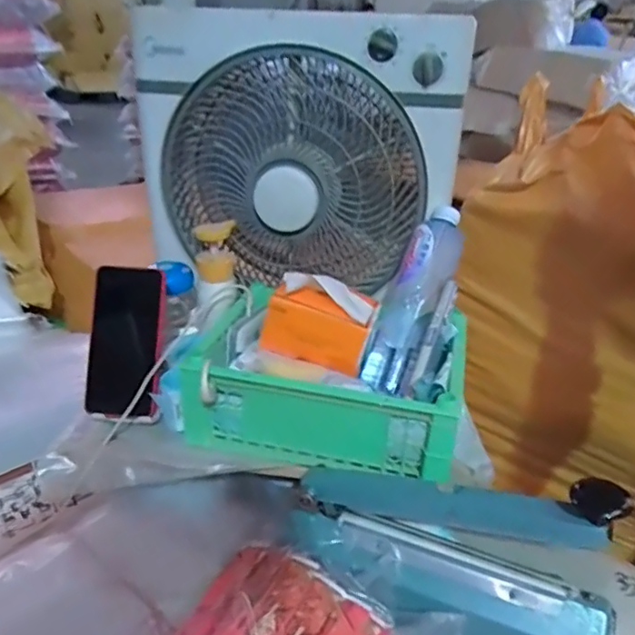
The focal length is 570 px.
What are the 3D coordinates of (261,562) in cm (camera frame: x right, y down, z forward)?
(-5.3, 23.1, 53.3)

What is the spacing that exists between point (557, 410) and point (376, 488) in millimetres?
484

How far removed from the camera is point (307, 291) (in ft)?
2.092

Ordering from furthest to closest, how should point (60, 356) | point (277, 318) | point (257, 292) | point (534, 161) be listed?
point (60, 356), point (534, 161), point (257, 292), point (277, 318)

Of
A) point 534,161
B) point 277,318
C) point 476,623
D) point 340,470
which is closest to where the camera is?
point 476,623

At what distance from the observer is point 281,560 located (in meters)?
0.519

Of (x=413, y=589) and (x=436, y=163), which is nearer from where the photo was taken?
(x=413, y=589)

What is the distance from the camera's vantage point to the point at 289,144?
2.230 ft

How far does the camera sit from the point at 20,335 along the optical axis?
151.4 cm

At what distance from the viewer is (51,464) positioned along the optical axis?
597mm

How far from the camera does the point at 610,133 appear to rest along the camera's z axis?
2.538 ft

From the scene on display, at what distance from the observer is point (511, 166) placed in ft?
3.026

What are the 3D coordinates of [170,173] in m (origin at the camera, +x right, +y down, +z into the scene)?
(-0.188, -0.183, 0.723)

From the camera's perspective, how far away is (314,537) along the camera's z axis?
548 millimetres

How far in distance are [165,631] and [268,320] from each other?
0.318 m

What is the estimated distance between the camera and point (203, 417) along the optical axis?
1.995 feet

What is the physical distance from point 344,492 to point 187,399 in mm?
194

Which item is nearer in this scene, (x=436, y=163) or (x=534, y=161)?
(x=436, y=163)

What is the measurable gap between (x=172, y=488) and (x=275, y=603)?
9.49 inches

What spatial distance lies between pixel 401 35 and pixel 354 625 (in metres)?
0.573

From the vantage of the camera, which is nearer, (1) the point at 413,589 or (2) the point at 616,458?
(1) the point at 413,589

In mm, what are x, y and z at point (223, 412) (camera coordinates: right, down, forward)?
(-100, 102, 602)

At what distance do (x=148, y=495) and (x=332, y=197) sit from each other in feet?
1.368
